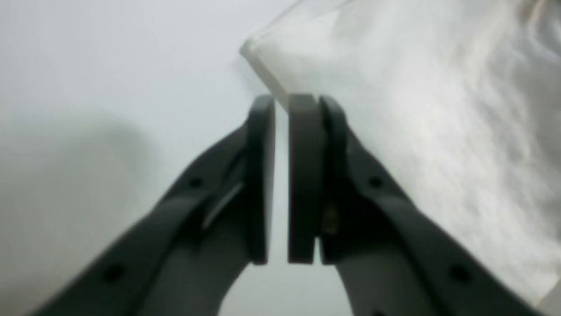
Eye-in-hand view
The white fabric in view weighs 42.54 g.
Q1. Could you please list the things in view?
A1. Dark gripper fingers, white cloth, pale surface

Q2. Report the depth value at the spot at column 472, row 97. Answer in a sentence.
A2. The depth is 21.7 centimetres.

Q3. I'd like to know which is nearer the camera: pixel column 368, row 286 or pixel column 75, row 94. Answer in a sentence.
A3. I'd say pixel column 368, row 286.

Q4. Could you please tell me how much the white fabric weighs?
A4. The white fabric weighs 42.54 g.

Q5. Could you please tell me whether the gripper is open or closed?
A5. Nearly closed, with a narrow gap

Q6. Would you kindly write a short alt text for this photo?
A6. A dark two-fingered gripper points towards a crumpled white cloth on a pale surface.

